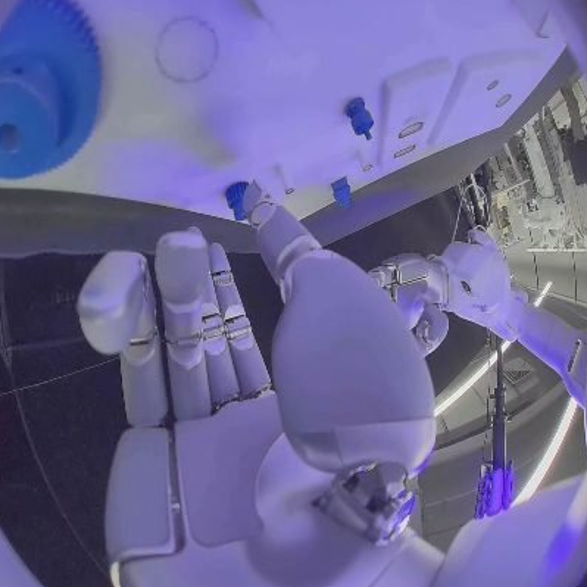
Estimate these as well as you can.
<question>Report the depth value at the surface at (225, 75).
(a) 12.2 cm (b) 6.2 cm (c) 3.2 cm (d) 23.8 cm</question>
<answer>(b)</answer>
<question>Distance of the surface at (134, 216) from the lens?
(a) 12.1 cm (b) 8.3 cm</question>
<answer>(a)</answer>
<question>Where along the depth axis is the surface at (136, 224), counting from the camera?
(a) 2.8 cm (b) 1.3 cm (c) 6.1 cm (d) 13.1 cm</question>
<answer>(d)</answer>
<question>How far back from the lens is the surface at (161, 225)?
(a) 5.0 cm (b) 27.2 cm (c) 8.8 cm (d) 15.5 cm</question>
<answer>(d)</answer>
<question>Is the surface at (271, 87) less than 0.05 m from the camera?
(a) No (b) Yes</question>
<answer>(a)</answer>
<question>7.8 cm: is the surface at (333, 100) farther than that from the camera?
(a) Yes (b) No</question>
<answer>(a)</answer>
